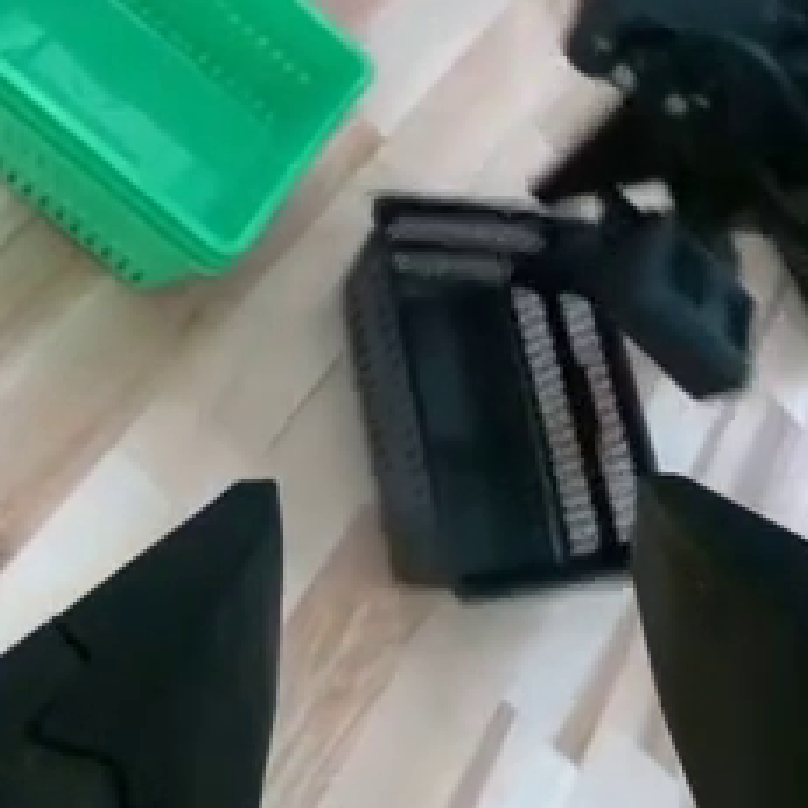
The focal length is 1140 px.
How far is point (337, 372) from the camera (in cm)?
46.1
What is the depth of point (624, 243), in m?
0.355
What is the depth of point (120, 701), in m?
0.064
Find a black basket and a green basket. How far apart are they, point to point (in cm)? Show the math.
Black basket: pixel (487, 355), depth ≈ 47.3 cm
Green basket: pixel (89, 36), depth ≈ 44.6 cm
Offset in the image plane ≈ 20.4 cm
Depth offset = 47.3 - 44.6 = 2.7 cm
Distance = √(offset in the image plane² + depth offset²) = √(20.4² + 2.7²) = 20.6 cm
